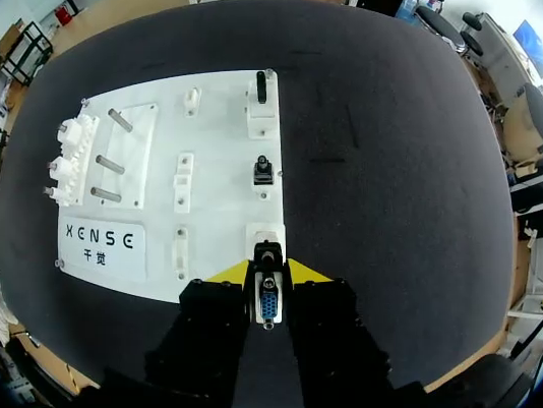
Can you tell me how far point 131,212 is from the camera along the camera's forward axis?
19.0 cm

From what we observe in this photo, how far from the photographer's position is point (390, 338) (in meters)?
0.18

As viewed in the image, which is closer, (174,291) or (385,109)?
(174,291)

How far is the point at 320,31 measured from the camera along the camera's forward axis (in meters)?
0.24

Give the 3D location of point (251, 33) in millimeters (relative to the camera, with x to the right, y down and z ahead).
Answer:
(-31, -246, 239)

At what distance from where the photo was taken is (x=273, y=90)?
0.633 feet

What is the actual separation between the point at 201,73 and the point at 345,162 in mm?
198

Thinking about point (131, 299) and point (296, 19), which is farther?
point (296, 19)

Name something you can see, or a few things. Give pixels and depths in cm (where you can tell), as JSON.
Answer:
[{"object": "white socket", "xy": [266, 236]}, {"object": "multi-pin plug", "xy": [266, 306], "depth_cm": 10.4}]

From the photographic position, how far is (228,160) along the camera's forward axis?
0.659 ft

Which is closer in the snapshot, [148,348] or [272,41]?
[148,348]

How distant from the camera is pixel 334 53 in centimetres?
23.7

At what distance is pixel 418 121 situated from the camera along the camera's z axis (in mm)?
225

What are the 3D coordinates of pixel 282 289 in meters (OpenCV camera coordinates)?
(0.005, 0.044, 0.105)

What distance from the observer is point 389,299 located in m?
0.19

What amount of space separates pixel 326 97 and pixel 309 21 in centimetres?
16.6

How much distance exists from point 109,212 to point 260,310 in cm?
19.5

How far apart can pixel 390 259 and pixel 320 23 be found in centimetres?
35.5
